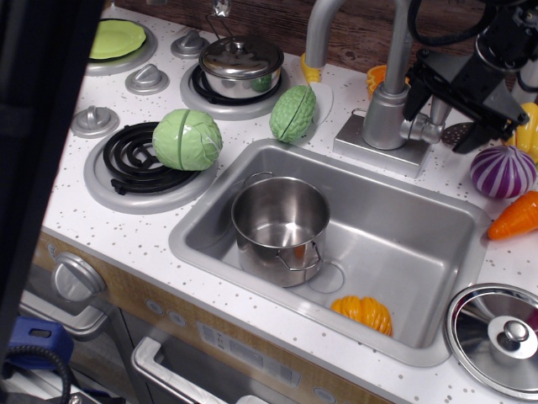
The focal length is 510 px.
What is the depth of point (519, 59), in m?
0.37
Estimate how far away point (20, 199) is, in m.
0.14
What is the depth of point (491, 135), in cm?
41.9
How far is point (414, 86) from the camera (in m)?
0.43
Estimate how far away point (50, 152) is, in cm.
14.1
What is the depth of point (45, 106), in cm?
13.2
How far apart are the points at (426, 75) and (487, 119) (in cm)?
6.2
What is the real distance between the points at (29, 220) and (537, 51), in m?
0.33
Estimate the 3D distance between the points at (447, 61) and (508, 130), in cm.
7.6
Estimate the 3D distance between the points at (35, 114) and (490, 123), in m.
0.38
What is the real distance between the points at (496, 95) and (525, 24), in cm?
8.3
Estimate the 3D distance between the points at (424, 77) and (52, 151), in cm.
35.3
